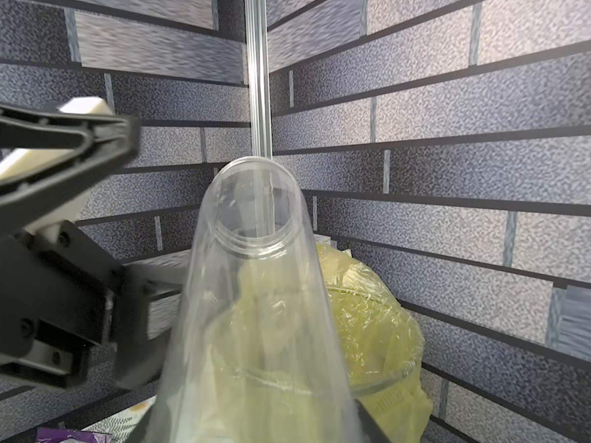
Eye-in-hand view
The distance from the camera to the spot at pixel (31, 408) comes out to 0.52 m.
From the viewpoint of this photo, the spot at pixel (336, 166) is 0.67 m away.
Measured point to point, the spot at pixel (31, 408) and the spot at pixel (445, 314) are 0.75 m apart.
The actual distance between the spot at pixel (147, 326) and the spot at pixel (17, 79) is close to 0.53 m.
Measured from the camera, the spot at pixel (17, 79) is 0.46 m away.
